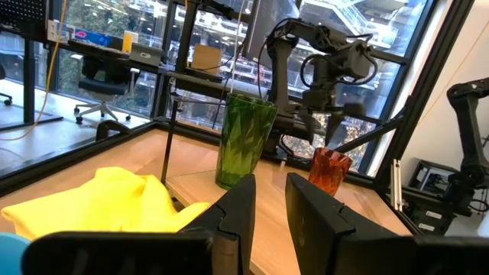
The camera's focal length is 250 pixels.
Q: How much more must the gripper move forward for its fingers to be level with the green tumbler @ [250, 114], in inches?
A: 11.5 in
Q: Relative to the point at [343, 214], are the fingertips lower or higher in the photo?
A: higher
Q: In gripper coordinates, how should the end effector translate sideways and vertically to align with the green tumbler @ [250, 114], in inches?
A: left: 0.2 in, down: 1.7 in
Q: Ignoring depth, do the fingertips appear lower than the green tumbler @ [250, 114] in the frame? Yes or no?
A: yes
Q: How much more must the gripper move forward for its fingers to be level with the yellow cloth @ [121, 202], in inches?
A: 7.2 in
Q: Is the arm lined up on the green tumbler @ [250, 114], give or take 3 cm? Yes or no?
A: no
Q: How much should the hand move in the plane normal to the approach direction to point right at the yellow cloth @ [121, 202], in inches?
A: left: 7.0 in, down: 5.4 in
